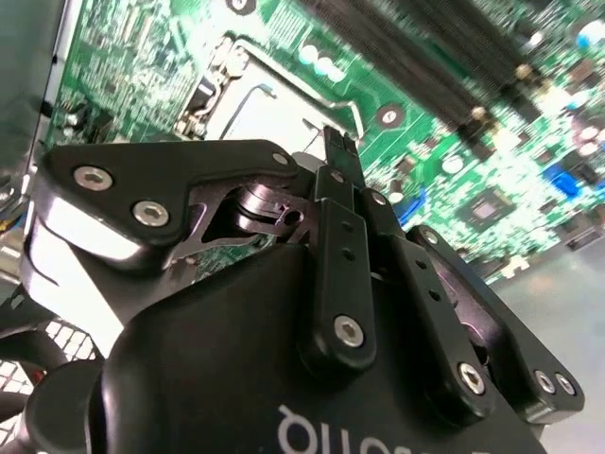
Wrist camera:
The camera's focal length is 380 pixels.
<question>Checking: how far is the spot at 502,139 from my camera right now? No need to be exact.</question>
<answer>about 6 in</answer>
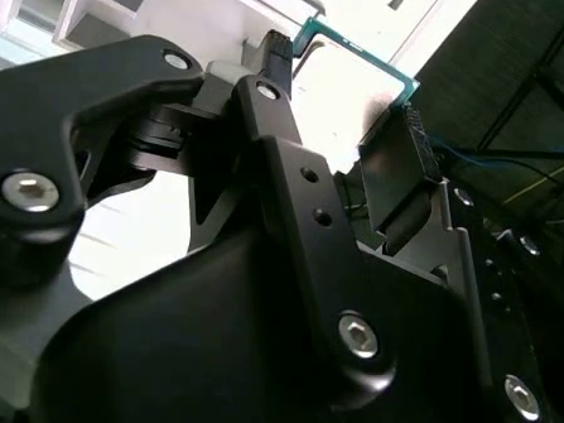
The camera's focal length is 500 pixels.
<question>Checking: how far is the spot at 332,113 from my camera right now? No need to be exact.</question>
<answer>about 6 in</answer>
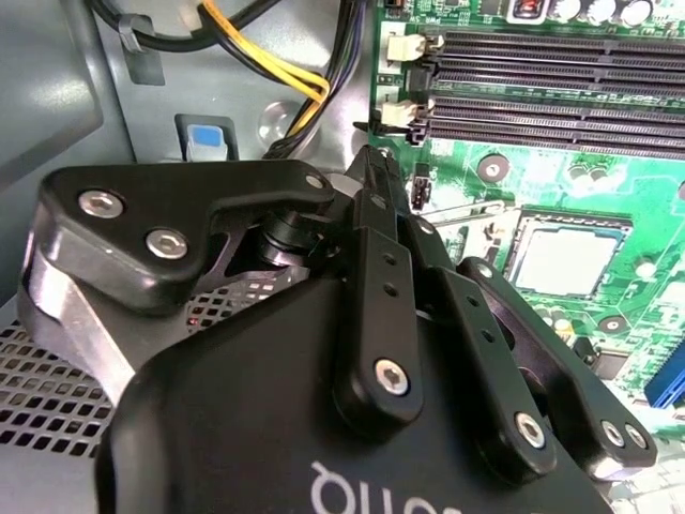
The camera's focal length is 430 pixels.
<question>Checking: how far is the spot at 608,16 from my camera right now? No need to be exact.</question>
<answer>about 5 in</answer>
